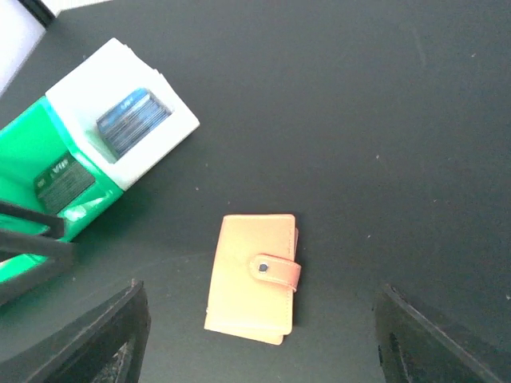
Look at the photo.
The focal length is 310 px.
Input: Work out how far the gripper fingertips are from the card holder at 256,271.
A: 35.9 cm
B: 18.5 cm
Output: B
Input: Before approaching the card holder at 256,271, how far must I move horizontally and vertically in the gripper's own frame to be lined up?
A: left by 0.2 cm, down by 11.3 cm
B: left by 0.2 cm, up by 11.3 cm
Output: A
